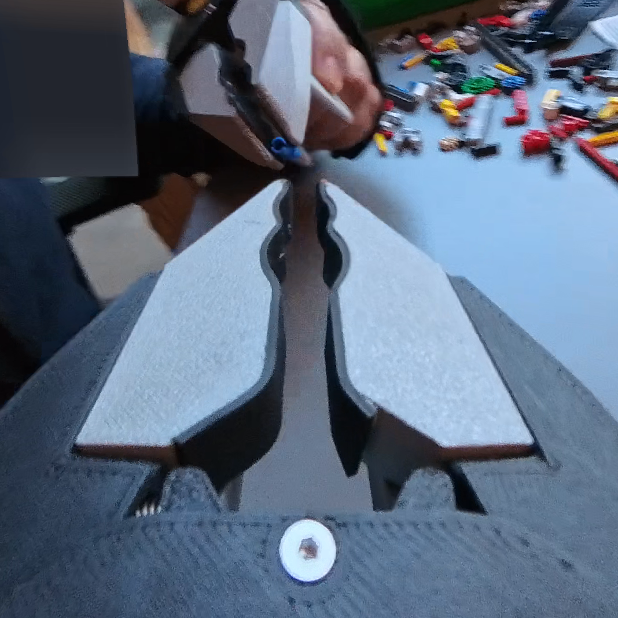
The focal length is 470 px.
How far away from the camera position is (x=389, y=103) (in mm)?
338

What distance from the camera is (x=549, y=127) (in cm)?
26.3

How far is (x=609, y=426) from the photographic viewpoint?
0.071m

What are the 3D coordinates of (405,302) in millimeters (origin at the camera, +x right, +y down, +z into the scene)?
(19, -2, 90)

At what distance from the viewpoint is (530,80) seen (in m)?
0.298

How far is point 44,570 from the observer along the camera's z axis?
0.176 feet

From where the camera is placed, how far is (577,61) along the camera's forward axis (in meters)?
0.292

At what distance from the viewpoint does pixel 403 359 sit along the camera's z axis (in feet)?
0.261

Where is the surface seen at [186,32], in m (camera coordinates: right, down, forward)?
(-0.062, -0.142, 0.215)

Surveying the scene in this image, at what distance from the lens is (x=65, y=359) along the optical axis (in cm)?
7.9

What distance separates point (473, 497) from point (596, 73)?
313 mm

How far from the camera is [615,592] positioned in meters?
0.053

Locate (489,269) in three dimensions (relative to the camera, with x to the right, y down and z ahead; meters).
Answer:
(0.086, -0.021, 0.223)
